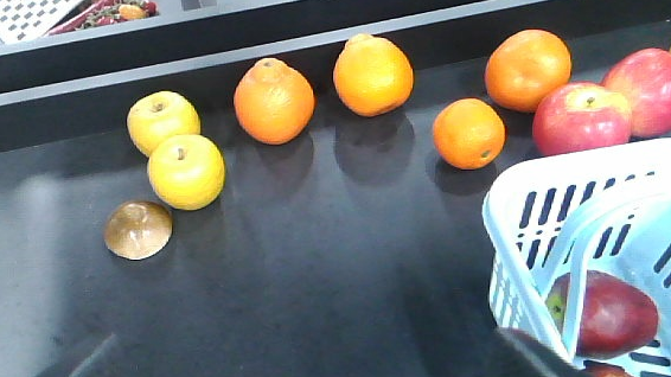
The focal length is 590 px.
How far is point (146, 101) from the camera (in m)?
0.684
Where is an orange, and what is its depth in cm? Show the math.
Position in the image: (374, 77)
Edges: (343, 48), (400, 105)
Size in pixels = √((400 - 343)² + (105 - 48)²) = 81 px
Physical size ≈ 9.5 cm
Distance = focal length × physical size / size in pixels = 590 × 9.5 / 81 = 69.2 cm
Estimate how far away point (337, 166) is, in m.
0.688
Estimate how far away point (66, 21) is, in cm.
89.0
